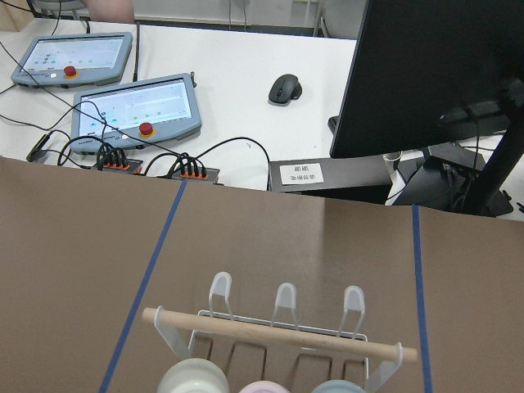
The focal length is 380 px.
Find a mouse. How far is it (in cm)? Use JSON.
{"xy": [284, 88], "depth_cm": 95.8}
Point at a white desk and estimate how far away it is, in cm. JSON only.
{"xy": [246, 89], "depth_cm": 100.6}
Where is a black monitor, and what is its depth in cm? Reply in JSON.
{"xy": [441, 74], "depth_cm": 54.0}
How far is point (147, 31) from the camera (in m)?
1.19
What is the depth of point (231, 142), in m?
0.89
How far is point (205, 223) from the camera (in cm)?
62.5
